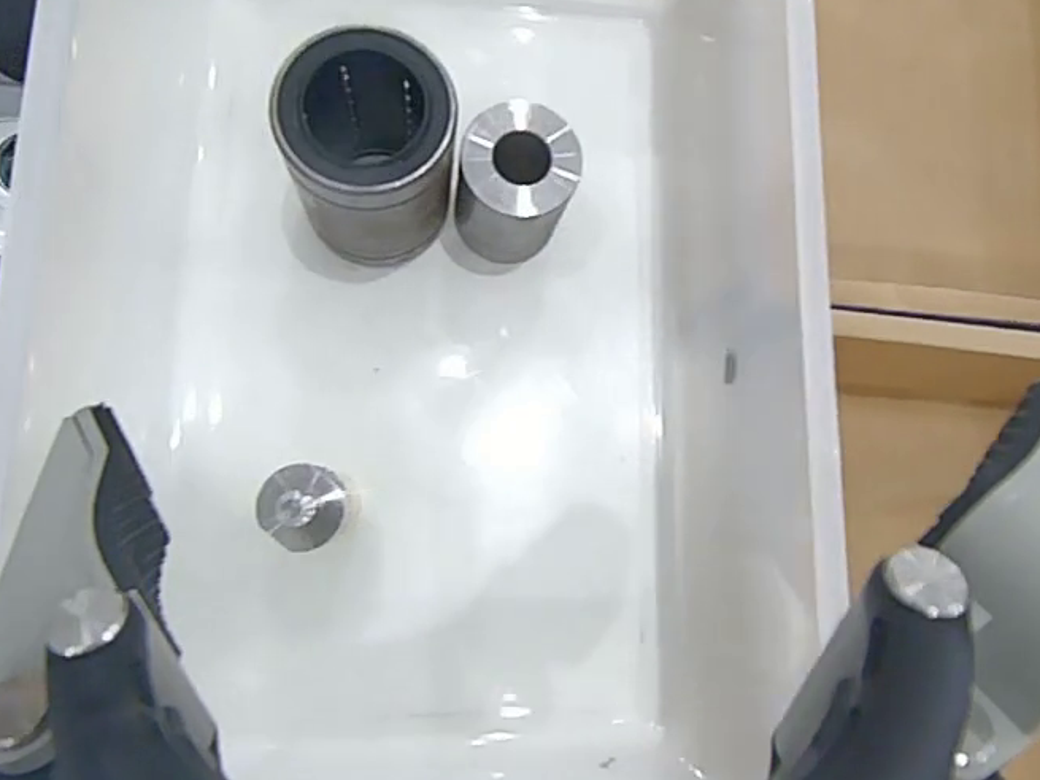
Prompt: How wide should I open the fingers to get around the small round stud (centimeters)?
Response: Approx. 2.5 cm

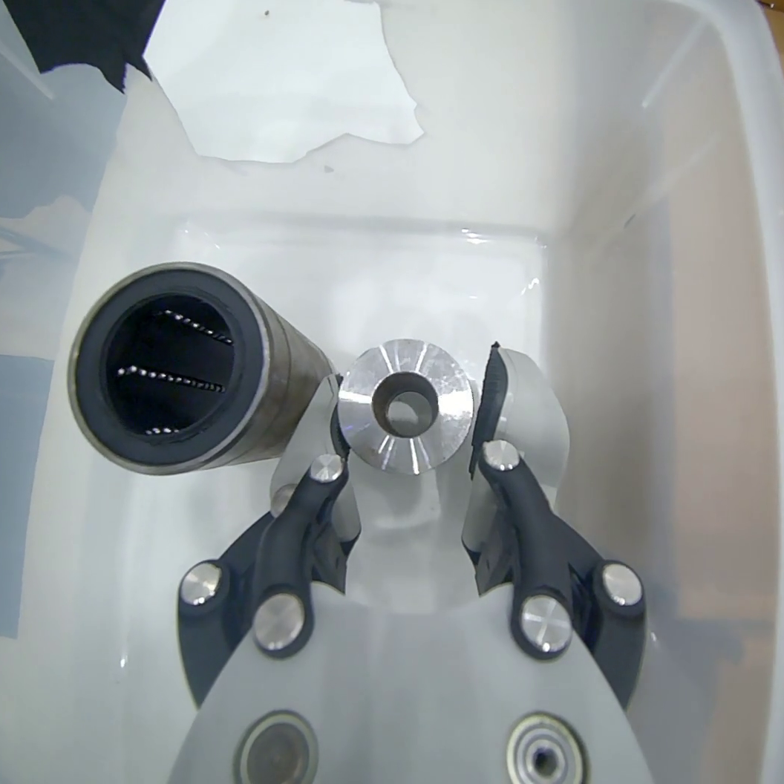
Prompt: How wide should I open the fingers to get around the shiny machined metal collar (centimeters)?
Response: Approx. 3.9 cm

